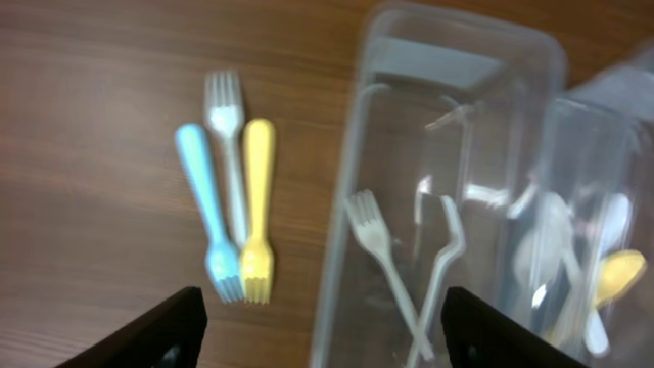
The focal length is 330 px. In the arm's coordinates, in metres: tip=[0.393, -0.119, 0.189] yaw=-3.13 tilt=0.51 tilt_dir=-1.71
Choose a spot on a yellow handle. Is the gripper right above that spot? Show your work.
Yellow handle: pixel (260, 129)
Where the gripper would land: (307, 233)
Gap right in the picture ≈ -0.042 m
Gap up in the picture ≈ 0.091 m
Picture right, in the arm's axes = (cos(yaw), sin(yaw)) = (cos(-3.13), sin(-3.13)) = (-1.000, -0.012)
Picture up, in the arm's axes = (-sin(yaw), cos(yaw)) = (0.012, -1.000)
Move = gap right × picture right + gap up × picture up = -0.042 × (-1.000, -0.012) + 0.091 × (0.012, -1.000) = (0.043, -0.090) m
Target = tip + move = (0.393, -0.119) + (0.043, -0.090) = (0.436, -0.209) m
Length of the move = √(0.043² + (-0.090)²) = 0.100 m
Lined up (within 0.02 m)? 0.100 ≥ 0.02, so no
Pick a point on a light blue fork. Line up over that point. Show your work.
Light blue fork: pixel (221, 261)
Where the gripper would land: (307, 233)
Gap right in the picture ≈ -0.073 m
Gap up in the picture ≈ -0.023 m
Picture right, in the arm's axes = (cos(yaw), sin(yaw)) = (cos(-3.13), sin(-3.13)) = (-1.000, -0.012)
Picture up, in the arm's axes = (-sin(yaw), cos(yaw)) = (0.012, -1.000)
Move = gap right × picture right + gap up × picture up = -0.073 × (-1.000, -0.012) + (-0.023) × (0.012, -1.000) = (0.073, 0.024) m
Target = tip + move = (0.393, -0.119) + (0.073, 0.024) = (0.466, -0.095) m
Length of the move = √(0.073² + 0.024²) = 0.077 m
Lined up before moving (within 0.02 m)? 0.077 ≥ 0.02, so no
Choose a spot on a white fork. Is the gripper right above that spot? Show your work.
White fork: pixel (223, 106)
Where the gripper would land: (307, 233)
Gap right in the picture ≈ -0.075 m
Gap up in the picture ≈ 0.111 m
Picture right, in the arm's axes = (cos(yaw), sin(yaw)) = (cos(-3.13), sin(-3.13)) = (-1.000, -0.012)
Picture up, in the arm's axes = (-sin(yaw), cos(yaw)) = (0.012, -1.000)
Move = gap right × picture right + gap up × picture up = -0.075 × (-1.000, -0.012) + 0.111 × (0.012, -1.000) = (0.076, -0.110) m
Target = tip + move = (0.393, -0.119) + (0.076, -0.110) = (0.469, -0.229) m
Length of the move = √(0.076² + (-0.110)²) = 0.134 m
Lined up (within 0.02 m)? 0.134 ≥ 0.02, so no
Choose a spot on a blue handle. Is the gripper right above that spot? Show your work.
Blue handle: pixel (194, 151)
Where the gripper would land: (307, 233)
Gap right in the picture ≈ -0.098 m
Gap up in the picture ≈ 0.071 m
Picture right, in the arm's axes = (cos(yaw), sin(yaw)) = (cos(-3.13), sin(-3.13)) = (-1.000, -0.012)
Picture up, in the arm's axes = (-sin(yaw), cos(yaw)) = (0.012, -1.000)
Move = gap right × picture right + gap up × picture up = -0.098 × (-1.000, -0.012) + 0.071 × (0.012, -1.000) = (0.099, -0.070) m
Target = tip + move = (0.393, -0.119) + (0.099, -0.070) = (0.492, -0.189) m
Length of the move = √(0.099² + (-0.070)²) = 0.121 m
Lined up (within 0.02 m)? 0.121 ≥ 0.02, so no
